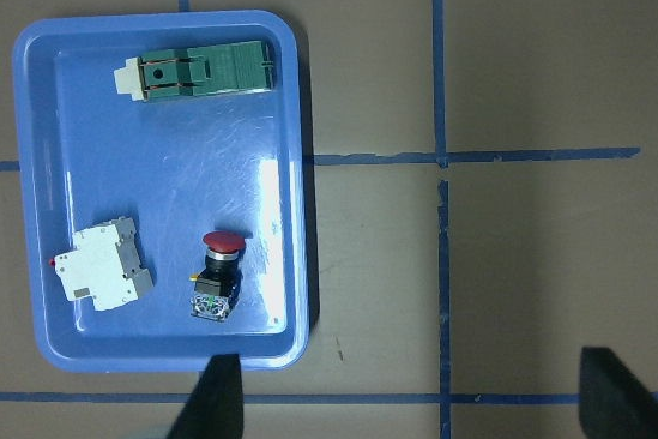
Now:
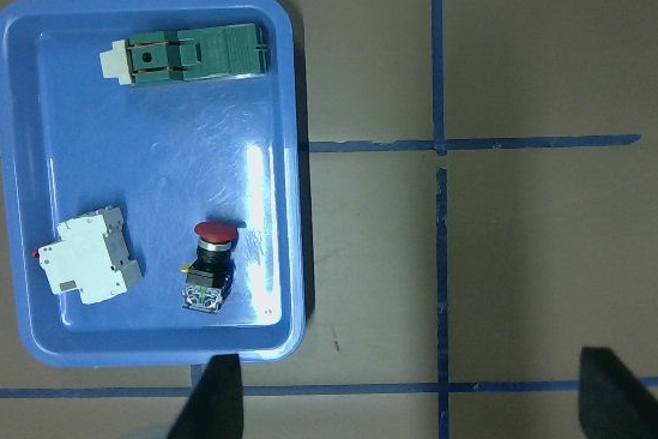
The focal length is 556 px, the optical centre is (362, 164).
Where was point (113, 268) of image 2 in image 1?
[125, 276]
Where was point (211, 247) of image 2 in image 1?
[219, 257]
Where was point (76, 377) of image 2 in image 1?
[89, 382]
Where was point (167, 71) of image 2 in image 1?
[177, 87]
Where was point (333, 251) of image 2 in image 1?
[337, 261]
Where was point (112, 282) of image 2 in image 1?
[123, 290]
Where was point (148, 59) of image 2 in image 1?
[159, 75]
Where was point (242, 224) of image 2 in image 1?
[249, 235]
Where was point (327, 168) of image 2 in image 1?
[331, 180]
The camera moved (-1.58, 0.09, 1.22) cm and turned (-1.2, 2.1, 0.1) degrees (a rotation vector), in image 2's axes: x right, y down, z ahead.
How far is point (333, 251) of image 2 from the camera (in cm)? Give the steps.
In image 1: (337, 261)
Lens distortion: small
Corrected for the turn = (337, 261) rotated by (1.2, -2.1, -0.1) degrees = (317, 249)
Shift in x = 317 - 333 = -16 px
Pixels from centre = 317 - 362 = -45 px
Depth = (focal length · move right - pixels from centre · move ahead) / shift = (556 · (-1.58) - (-45) · 1.22) / (-16) = (-878.48 - (-54.9)) / (-16) = -823.58 / (-16) = 51.5 cm
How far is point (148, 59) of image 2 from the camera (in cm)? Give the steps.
In image 1: (159, 75)
Lens distortion: small
Corrected for the turn = (159, 75) rotated by (1.2, -2.1, -0.1) degrees = (135, 62)
Shift in x = 135 - 148 = -13 px
Pixels from centre = 135 - 362 = -227 px
Depth = (focal length · move right - pixels from centre · move ahead) / shift = (556 · (-1.58) - (-227) · 1.22) / (-13) = (-878.48 - (-276.94)) / (-13) = -601.54 / (-13) = 46.3 cm
